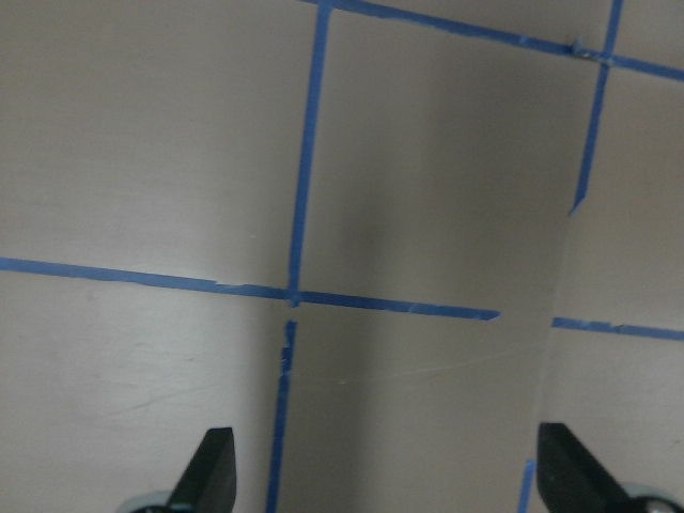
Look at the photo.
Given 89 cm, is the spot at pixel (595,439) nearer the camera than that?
Yep
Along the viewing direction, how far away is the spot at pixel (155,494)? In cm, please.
Estimated at 42.8 cm.
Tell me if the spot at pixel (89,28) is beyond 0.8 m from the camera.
Nope
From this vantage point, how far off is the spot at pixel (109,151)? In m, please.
0.381 m.
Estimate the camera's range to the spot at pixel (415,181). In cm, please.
Depth: 41.9 cm.
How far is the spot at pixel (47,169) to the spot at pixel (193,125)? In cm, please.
They're about 11.5 cm apart.
